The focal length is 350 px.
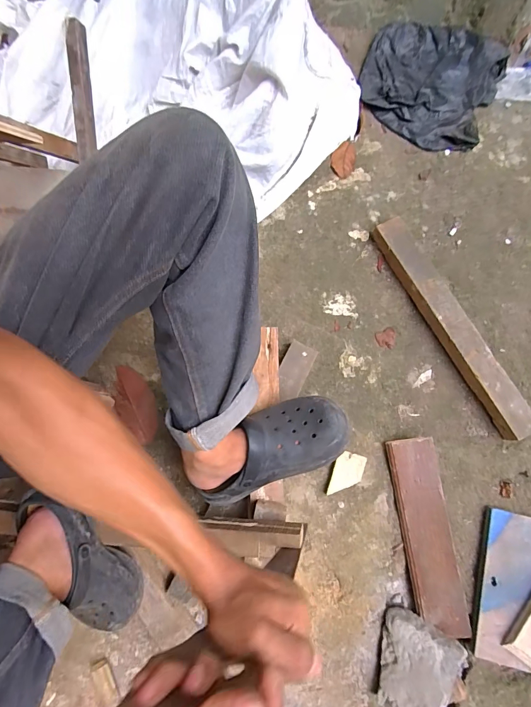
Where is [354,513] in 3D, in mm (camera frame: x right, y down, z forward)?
(168, 303, 664)

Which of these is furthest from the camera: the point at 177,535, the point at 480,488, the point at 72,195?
the point at 480,488

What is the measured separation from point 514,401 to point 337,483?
37.0 cm

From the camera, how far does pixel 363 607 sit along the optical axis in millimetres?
630

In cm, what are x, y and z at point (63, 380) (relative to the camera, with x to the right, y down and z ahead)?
(-15.4, 2.0, 26.9)

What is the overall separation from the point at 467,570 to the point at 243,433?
50.0 centimetres

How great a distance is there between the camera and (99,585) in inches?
20.77

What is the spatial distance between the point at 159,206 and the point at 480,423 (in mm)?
700

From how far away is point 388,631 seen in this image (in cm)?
60.9

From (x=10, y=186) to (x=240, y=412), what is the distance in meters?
0.645

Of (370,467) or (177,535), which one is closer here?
(177,535)

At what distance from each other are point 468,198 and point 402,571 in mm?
821

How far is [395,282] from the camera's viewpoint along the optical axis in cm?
76.2

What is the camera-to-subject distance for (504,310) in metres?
0.748

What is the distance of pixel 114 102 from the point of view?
2.680ft

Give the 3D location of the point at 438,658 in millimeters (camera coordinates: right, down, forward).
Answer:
(276, 487, 561)

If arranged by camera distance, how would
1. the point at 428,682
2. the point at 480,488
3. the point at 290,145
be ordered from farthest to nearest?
the point at 290,145, the point at 480,488, the point at 428,682

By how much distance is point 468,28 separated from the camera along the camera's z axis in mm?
894

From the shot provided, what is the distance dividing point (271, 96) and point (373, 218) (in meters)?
0.324

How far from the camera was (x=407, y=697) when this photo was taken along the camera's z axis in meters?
0.565

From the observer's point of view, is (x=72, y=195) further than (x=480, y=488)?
No

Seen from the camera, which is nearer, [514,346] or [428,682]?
[428,682]

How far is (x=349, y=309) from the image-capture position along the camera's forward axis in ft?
2.455
